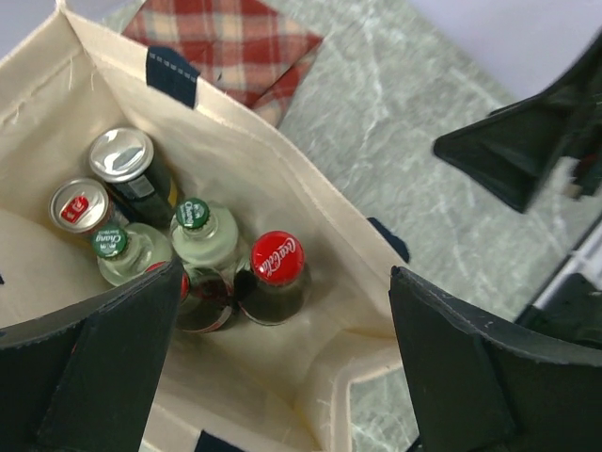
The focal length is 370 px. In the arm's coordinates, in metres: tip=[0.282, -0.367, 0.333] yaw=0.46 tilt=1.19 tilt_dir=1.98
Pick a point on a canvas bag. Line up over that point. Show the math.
Canvas bag: pixel (261, 388)
Where the gripper would land: (279, 285)
Offset right in the image: about 0.001 m
Offset up in the image: about -0.074 m
Image right, in the arm's axes = (cos(yaw), sin(yaw)) = (cos(0.46), sin(0.46)) = (0.896, 0.444)
Image up, in the arm's axes = (-sin(yaw), cos(yaw)) = (-0.444, 0.896)
Move = offset right * image right + offset up * image up = 0.001 * (0.896, 0.444) + (-0.074) * (-0.444, 0.896) = (0.034, -0.066) m
Goal = tip + move = (0.282, -0.367) + (0.034, -0.066) = (0.316, -0.433) m
Distance to move = sqrt(0.034^2 + (-0.066)^2) = 0.074 m
Already lined up (within 0.02 m)? 0.074 >= 0.02, so no
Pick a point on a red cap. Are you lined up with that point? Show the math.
Red cap: pixel (277, 253)
Where the gripper would land: (279, 285)
Offset right in the image: about -0.002 m
Offset up in the image: about 0.014 m
Image right, in the arm's axes = (cos(yaw), sin(yaw)) = (cos(0.46), sin(0.46)) = (0.896, 0.444)
Image up, in the arm's axes = (-sin(yaw), cos(yaw)) = (-0.444, 0.896)
Move = offset right * image right + offset up * image up = -0.002 * (0.896, 0.444) + 0.014 * (-0.444, 0.896) = (-0.008, 0.012) m
Goal = tip + move = (0.282, -0.367) + (-0.008, 0.012) = (0.274, -0.355) m
Distance to move = sqrt((-0.008)^2 + 0.012^2) = 0.014 m
Lined up (within 0.02 m)? 0.014 < 0.02, so yes
